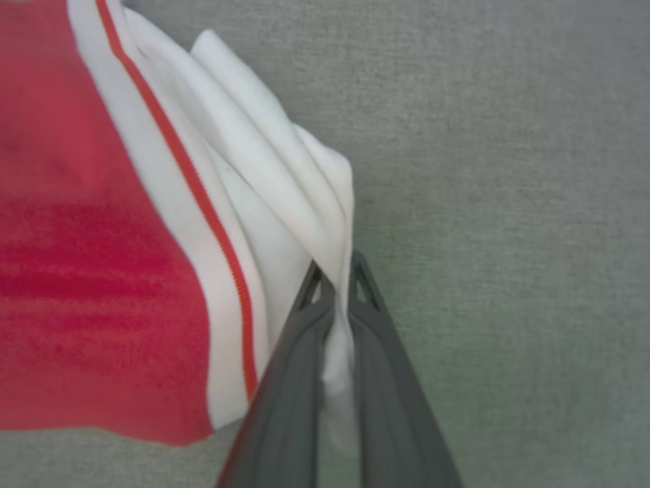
* **the bunched white sleeve at pixel (282, 196) depth:** 4.4 in
* **point (589, 394) depth (from camera):** 4.7 in
* **viewer distance to point (253, 47):** 4.8 in
* **depth of point (135, 156):** 4.7 in
* **distance between point (187, 419) and the bunched white sleeve at pixel (282, 196):** 3.3 in
* **depth reading for point (138, 43):** 4.7 in
* **lens-to-point (187, 419) distance:** 4.5 in
